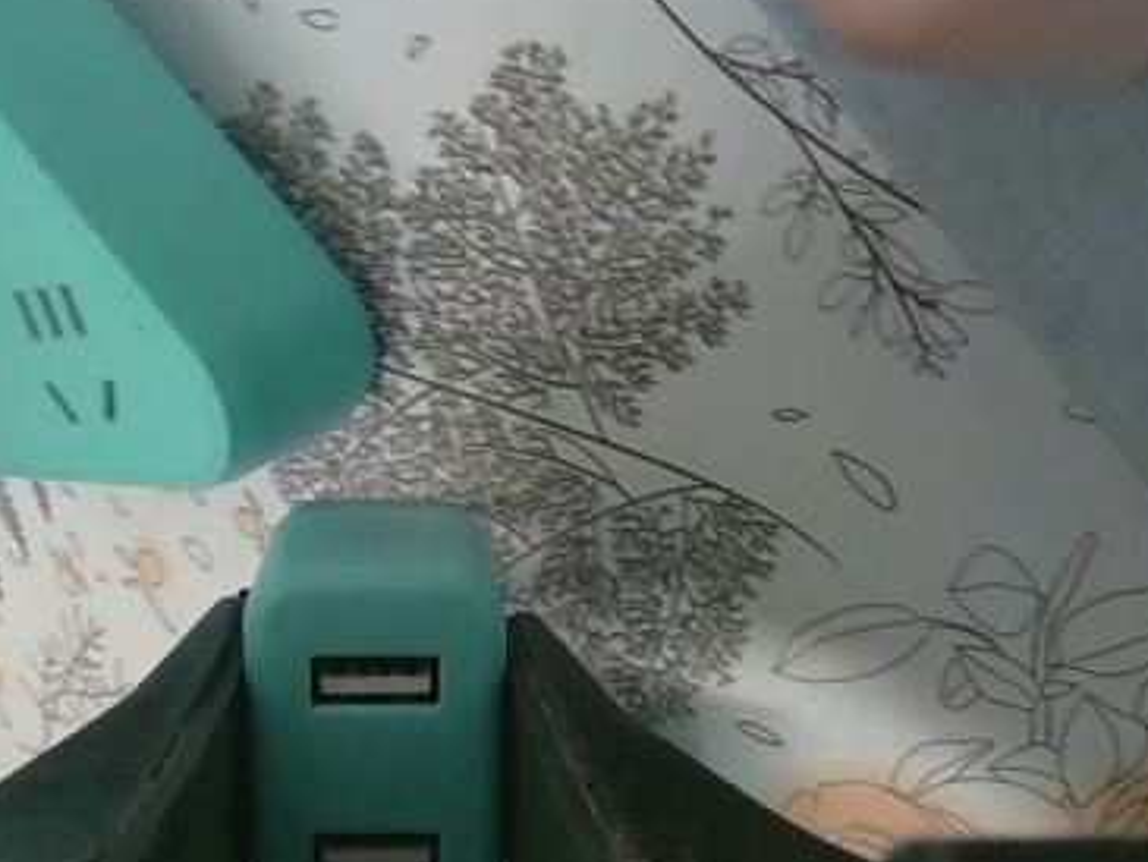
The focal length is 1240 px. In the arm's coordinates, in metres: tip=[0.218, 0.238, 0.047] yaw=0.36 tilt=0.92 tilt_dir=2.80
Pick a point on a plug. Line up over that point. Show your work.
Plug: pixel (372, 621)
Going straight down, the gripper lands at: (560, 557)
Gap right in the image ≈ 0.020 m (measured parallel to the ground, though from here the point appears left of the landing spot)
Gap up in the image ≈ 0.015 m (measured parallel to the ground, though from here the point appears below the landing spot)
Image right, in the arm's axes = (cos(yaw), sin(yaw)) = (cos(0.36), sin(0.36)) = (0.936, 0.352)
Image up, in the arm's axes = (-sin(yaw), cos(yaw)) = (-0.352, 0.936)
Move = gap right × image right + gap up × image up = 0.020 × (0.936, 0.352) + 0.015 × (-0.352, 0.936) = (0.013, 0.021) m
New position = tip + move = (0.218, 0.238) + (0.013, 0.021) = (0.231, 0.259) m
Length of the move = √(0.013² + 0.021²) = 0.025 m
Already lined up (within 0.02 m)? 0.025 ≥ 0.02, so no
